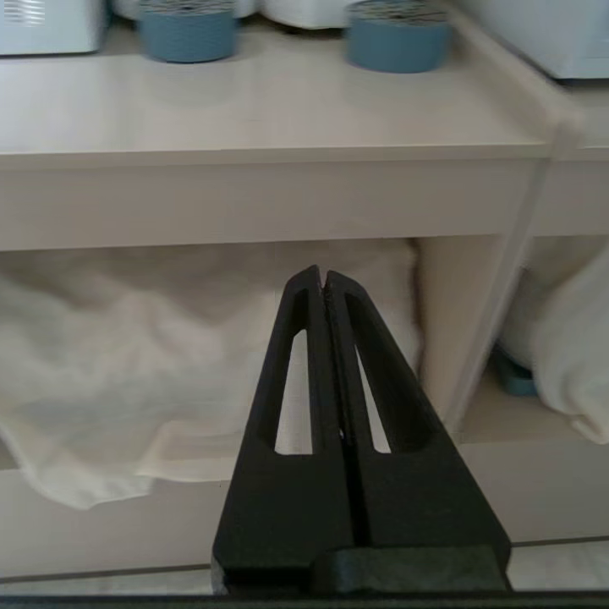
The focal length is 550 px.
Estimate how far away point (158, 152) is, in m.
0.473
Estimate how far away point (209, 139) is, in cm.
49.1
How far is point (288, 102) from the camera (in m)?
0.553
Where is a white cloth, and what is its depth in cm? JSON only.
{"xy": [103, 341], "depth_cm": 76.3}
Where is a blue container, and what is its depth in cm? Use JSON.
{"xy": [400, 30], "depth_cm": 60.0}
